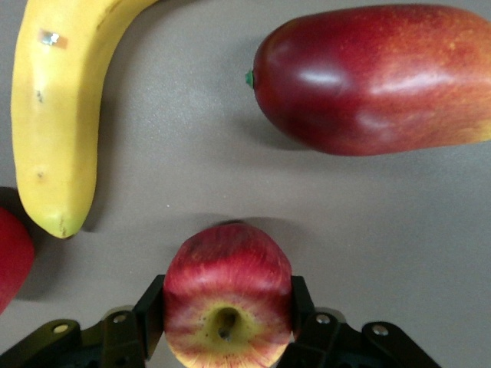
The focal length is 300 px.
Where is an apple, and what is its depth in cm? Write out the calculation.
Location: (227, 281)
Edges: (163, 295), (291, 295)
Apparent size = 291 - 163 = 128 px
True size: about 6.0 cm
Distance = focal length * true size / apparent size = 300 * 6.0 / 128 = 14.1 cm
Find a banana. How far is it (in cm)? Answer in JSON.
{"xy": [69, 38], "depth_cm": 13.5}
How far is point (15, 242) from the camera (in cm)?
16.7
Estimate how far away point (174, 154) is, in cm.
17.9
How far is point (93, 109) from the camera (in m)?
0.159
